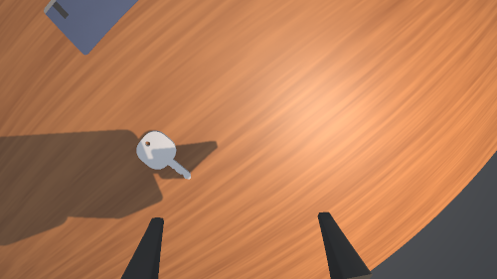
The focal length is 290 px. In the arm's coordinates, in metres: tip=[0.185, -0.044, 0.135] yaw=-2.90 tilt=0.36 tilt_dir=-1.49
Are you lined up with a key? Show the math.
Key: at (159, 152)
Spot straight below the gripper: (227, 158)
Offset right in the picture ~ -0.051 m
Offset up in the picture ~ 0.009 m
Picture right, in the arm's axes = (cos(yaw), sin(yaw)) = (cos(-2.90), sin(-2.90)) = (-0.971, -0.239)
Picture up, in the arm's axes = (-sin(yaw), cos(yaw)) = (0.239, -0.971)
Move = offset right * picture right + offset up * picture up = -0.051 * (-0.971, -0.239) + 0.009 * (0.239, -0.971) = (0.052, 0.003) m
Target = tip + move = (0.185, -0.044) + (0.052, 0.003) = (0.237, -0.041) m
Distance to move = sqrt(0.052**2 + 0.003**2) = 0.052 m
Lined up (within 0.02 m)? 0.052 >= 0.02, so no
